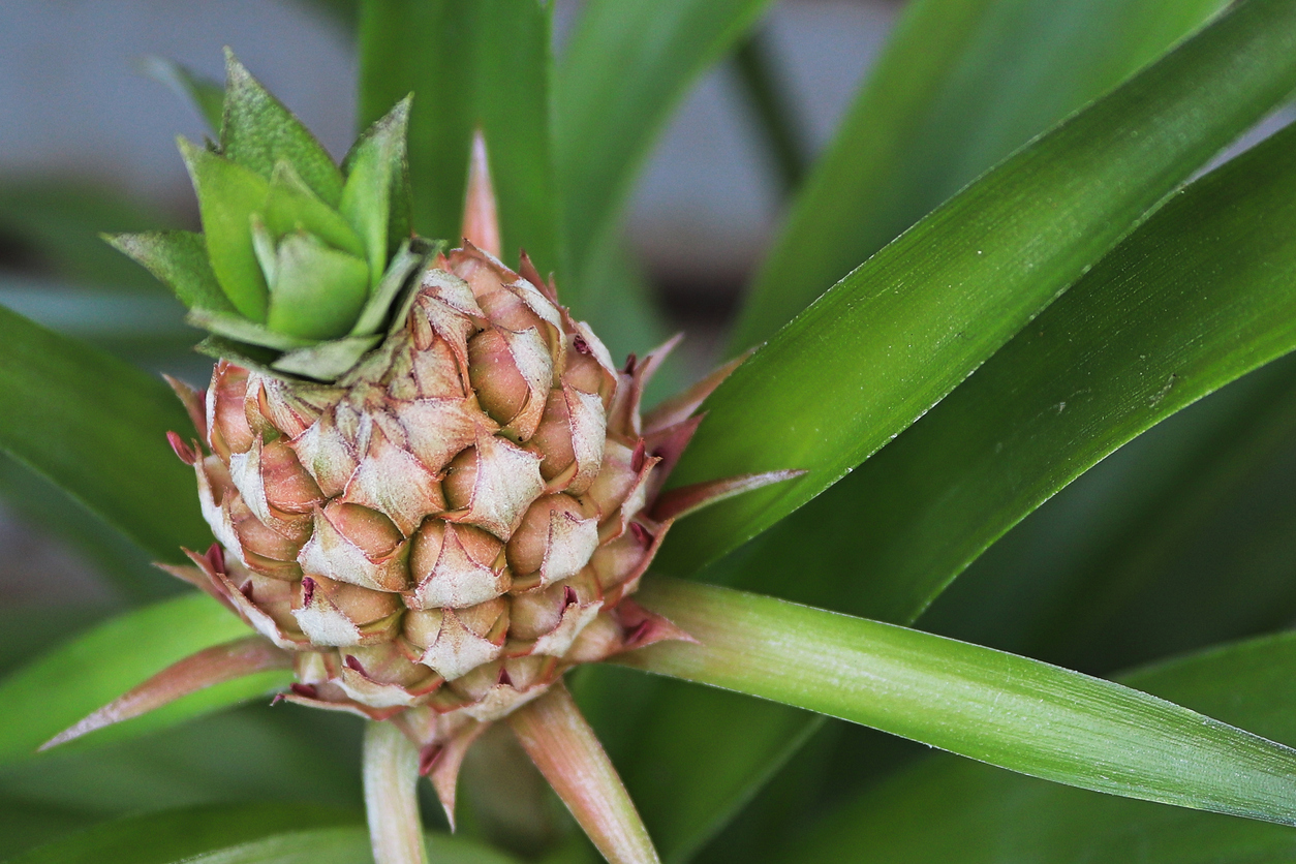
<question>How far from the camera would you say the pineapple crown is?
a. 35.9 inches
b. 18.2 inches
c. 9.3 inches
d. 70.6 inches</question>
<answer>c</answer>
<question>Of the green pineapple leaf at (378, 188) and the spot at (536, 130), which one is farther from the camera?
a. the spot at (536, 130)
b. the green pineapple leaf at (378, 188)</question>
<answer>a</answer>
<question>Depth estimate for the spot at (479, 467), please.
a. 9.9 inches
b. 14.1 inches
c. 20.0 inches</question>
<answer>a</answer>
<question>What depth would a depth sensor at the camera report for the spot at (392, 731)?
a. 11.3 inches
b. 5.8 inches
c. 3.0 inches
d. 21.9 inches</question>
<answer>a</answer>
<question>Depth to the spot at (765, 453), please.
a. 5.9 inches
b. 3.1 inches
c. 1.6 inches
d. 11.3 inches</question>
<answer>d</answer>
